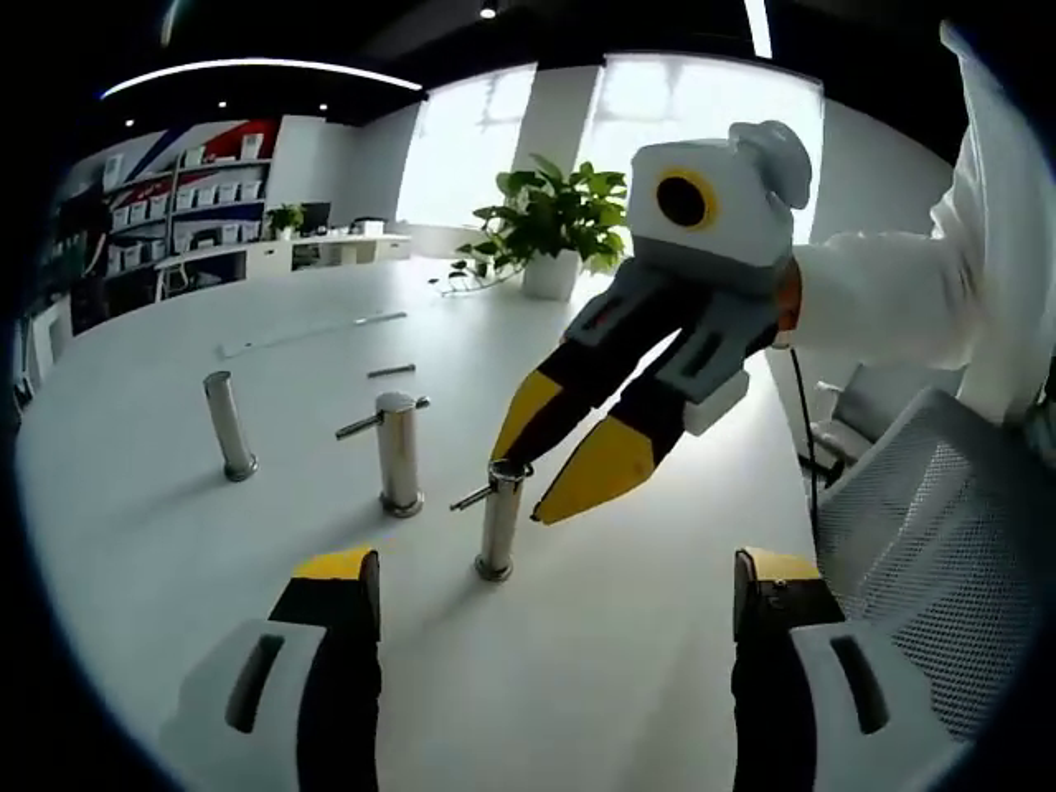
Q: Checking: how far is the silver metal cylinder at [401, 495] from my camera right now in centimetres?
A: 16.5cm
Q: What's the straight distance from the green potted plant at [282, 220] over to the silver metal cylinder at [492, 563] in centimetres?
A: 346.8cm
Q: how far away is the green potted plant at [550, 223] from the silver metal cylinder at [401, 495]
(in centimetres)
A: 70.4cm
